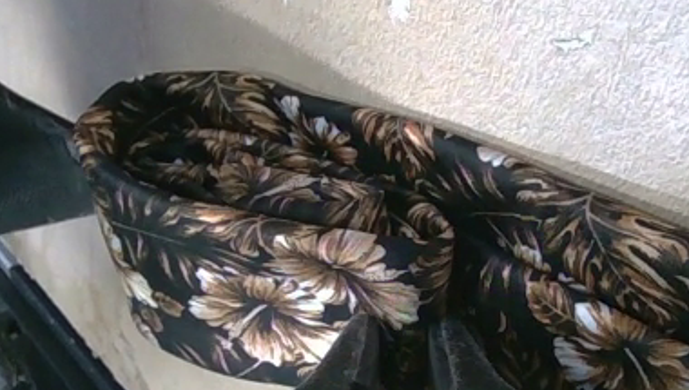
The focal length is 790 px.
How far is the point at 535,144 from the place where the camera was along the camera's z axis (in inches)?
4.94

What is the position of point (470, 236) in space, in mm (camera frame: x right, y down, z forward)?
(22, 7, 136)

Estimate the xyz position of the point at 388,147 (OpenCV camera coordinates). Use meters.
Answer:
(0.008, -0.008, 0.145)

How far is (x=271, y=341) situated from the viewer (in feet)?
0.51

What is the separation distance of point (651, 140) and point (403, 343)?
0.174 ft

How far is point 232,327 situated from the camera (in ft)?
0.52

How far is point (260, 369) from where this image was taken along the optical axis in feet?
0.53

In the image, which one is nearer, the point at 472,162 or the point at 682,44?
the point at 682,44

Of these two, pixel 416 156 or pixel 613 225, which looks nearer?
pixel 613 225

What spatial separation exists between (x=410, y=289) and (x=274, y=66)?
70mm

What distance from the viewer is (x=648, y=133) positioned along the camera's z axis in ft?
0.36

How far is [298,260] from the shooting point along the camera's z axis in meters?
0.14

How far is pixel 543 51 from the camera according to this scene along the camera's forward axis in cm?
11.9

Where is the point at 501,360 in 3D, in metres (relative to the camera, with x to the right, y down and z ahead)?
(0.027, 0.029, 0.133)

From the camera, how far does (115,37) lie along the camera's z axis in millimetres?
234

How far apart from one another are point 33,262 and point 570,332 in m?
0.34

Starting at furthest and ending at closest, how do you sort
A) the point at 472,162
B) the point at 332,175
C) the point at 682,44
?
the point at 332,175 > the point at 472,162 > the point at 682,44

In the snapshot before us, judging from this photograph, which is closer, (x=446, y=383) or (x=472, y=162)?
(x=446, y=383)

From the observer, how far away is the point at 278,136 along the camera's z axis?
0.17 metres

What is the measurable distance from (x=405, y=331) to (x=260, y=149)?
5.3 cm

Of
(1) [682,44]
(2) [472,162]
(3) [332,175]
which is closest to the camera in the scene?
(1) [682,44]

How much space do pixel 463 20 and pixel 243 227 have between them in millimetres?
52

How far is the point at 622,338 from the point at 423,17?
6.3 centimetres
